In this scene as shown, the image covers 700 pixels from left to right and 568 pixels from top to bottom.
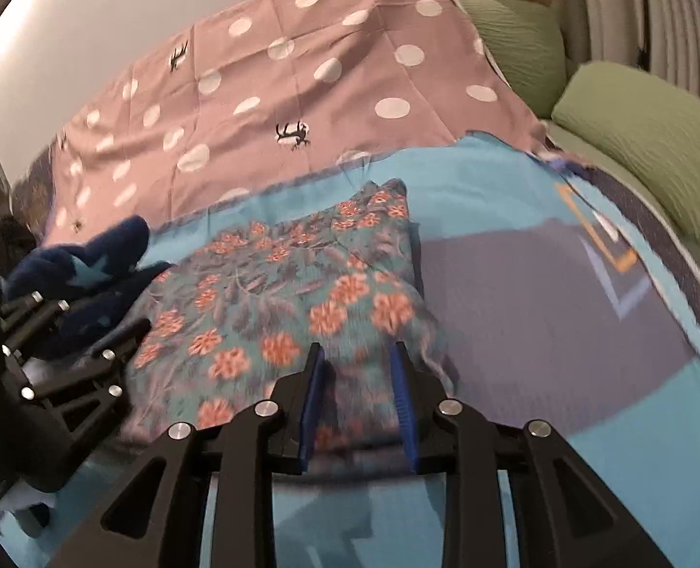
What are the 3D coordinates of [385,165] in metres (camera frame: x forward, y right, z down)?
(0.376, 0.047, -0.158)

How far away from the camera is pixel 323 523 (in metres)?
0.087

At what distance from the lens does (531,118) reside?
1.473 ft

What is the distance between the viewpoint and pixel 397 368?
0.104 meters

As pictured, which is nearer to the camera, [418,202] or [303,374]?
[303,374]

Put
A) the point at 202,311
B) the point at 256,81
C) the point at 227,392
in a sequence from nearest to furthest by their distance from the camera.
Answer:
1. the point at 227,392
2. the point at 202,311
3. the point at 256,81

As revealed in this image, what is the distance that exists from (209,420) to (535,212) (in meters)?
0.281

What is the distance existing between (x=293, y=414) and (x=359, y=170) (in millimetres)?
370

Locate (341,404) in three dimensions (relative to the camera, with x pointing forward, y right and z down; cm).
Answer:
(10.8, -0.4, 4.6)

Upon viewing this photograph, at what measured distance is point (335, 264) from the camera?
17.1cm

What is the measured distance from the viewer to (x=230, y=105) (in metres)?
0.567

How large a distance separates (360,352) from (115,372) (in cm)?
13.9

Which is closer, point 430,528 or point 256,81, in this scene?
point 430,528

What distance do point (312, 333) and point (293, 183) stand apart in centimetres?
34.2

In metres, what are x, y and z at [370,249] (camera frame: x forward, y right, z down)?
(0.174, 0.012, -0.020)

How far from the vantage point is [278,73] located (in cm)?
55.8

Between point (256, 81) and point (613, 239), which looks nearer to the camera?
point (613, 239)

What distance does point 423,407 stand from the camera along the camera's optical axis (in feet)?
0.266

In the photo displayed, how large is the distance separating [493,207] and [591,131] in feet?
1.757

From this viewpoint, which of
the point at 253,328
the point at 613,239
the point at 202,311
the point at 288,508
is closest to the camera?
the point at 288,508

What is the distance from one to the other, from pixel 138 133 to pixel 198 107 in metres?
0.210

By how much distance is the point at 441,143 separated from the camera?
435 millimetres

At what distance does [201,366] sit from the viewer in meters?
0.125
